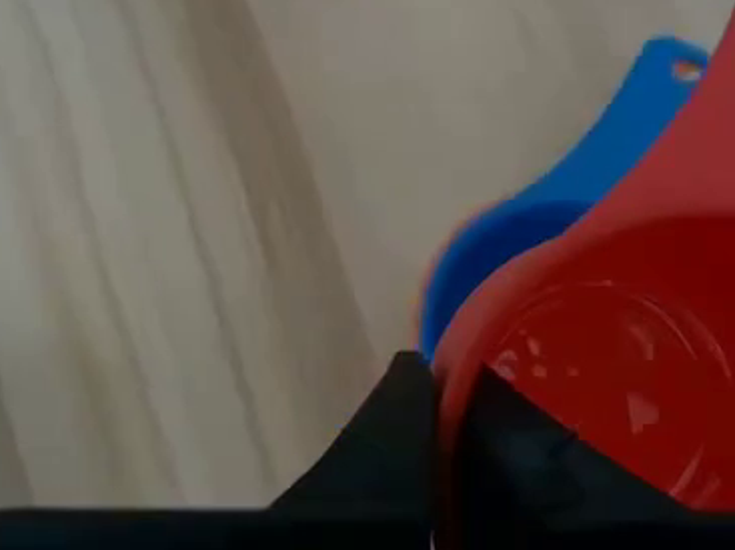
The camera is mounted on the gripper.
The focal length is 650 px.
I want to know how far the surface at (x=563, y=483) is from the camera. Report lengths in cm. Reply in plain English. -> 6.4 cm, roughly.
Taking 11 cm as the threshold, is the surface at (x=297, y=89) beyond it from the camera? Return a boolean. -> True
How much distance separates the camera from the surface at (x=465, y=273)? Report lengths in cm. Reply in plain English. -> It's about 19.6 cm away.
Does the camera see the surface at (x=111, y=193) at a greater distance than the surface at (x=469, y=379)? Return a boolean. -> True
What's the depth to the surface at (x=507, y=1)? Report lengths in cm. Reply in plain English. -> Depth: 25.0 cm.
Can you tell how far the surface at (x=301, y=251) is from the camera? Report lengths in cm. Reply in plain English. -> Maybe 24.8 cm.
